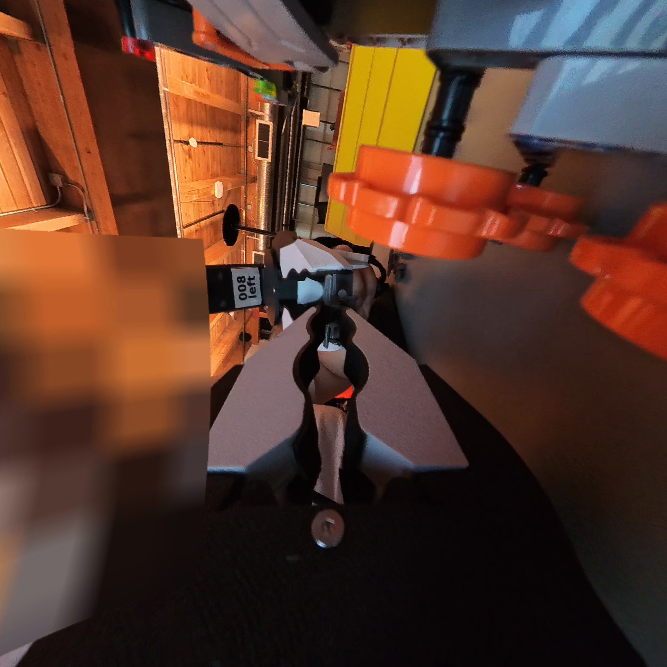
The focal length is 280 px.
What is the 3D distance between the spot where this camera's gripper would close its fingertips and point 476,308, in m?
0.07

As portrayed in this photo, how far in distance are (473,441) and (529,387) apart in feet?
0.13

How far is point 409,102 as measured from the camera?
347 mm

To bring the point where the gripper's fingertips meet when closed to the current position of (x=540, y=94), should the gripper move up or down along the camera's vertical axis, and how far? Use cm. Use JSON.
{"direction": "up", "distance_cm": 1.8}

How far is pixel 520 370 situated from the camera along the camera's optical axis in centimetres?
10.0

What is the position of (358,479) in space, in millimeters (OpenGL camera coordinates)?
(20, -117, -224)

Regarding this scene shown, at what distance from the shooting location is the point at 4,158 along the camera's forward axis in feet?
7.11

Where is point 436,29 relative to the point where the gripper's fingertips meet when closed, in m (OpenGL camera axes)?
(0.016, 0.030, 0.114)

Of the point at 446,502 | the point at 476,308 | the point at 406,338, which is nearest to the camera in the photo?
the point at 446,502

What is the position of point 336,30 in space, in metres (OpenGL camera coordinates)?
(0.001, 0.070, -0.065)

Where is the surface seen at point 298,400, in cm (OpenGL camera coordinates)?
(-1.0, -1.9, -8.1)

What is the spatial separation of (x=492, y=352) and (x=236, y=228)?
308.6cm

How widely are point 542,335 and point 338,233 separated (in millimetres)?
379

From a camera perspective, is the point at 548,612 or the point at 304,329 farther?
the point at 304,329

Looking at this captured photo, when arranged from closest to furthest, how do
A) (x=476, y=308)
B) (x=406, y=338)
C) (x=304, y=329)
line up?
(x=304, y=329) → (x=476, y=308) → (x=406, y=338)

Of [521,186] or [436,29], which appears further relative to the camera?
[521,186]

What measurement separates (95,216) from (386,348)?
11.318 feet

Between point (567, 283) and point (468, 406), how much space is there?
5.1cm

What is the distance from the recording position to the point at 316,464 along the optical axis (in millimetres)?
288

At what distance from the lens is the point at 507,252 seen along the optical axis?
0.12 metres

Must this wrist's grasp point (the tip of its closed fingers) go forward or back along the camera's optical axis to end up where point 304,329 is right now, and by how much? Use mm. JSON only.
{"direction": "back", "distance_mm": 40}

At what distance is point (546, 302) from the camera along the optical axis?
9.4 centimetres

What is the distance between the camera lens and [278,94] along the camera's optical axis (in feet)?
0.34

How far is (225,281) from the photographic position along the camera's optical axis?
0.865 ft

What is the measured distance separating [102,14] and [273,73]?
372.7 cm

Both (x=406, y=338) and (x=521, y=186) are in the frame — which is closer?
(x=521, y=186)

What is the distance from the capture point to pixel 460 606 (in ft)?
0.14
